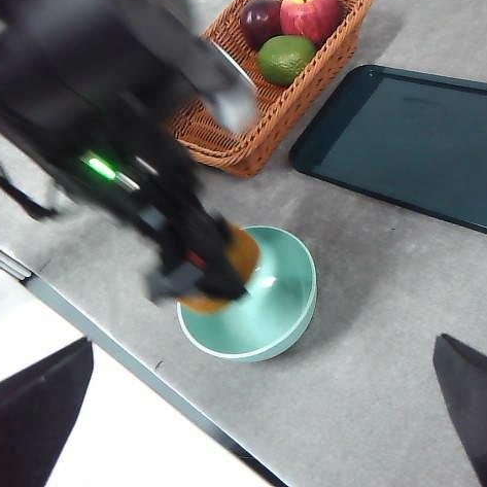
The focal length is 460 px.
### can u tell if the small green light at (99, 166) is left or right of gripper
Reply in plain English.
I'm going with left.

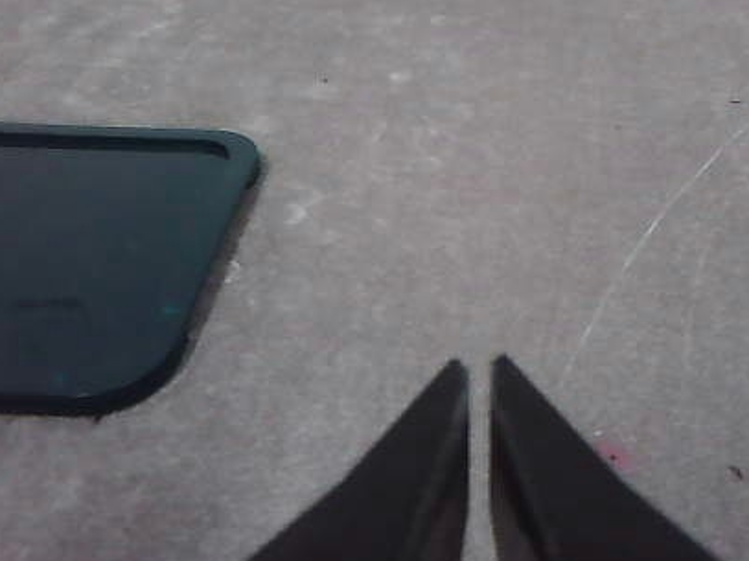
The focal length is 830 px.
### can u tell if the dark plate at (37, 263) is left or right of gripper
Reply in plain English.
I'm going with left.

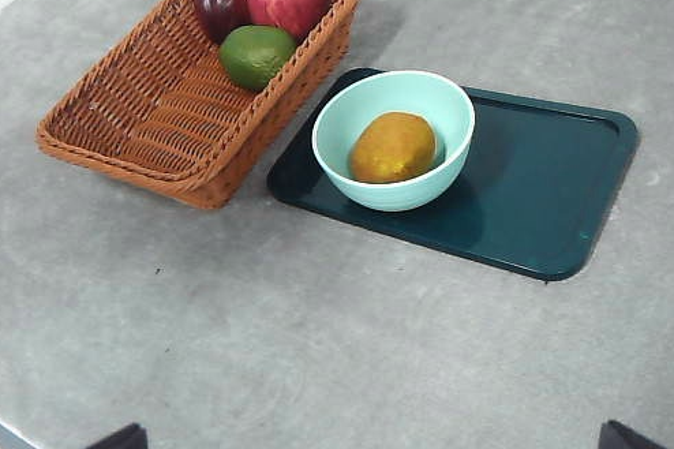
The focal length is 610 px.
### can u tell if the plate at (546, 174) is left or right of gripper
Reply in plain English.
I'm going with right.

